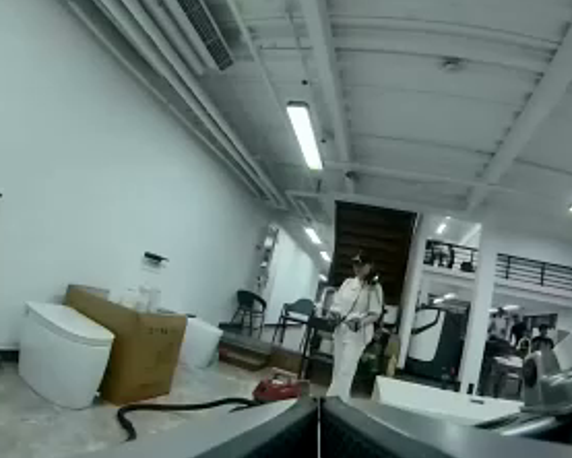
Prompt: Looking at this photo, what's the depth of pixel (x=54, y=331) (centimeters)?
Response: 158.3

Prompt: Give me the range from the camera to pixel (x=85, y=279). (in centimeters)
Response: 241.7

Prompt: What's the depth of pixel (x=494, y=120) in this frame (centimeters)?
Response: 243.0

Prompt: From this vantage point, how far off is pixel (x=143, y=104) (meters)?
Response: 2.703

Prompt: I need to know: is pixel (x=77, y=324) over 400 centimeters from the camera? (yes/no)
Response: no

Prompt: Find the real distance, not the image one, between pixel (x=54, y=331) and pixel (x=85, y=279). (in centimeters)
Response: 91.3

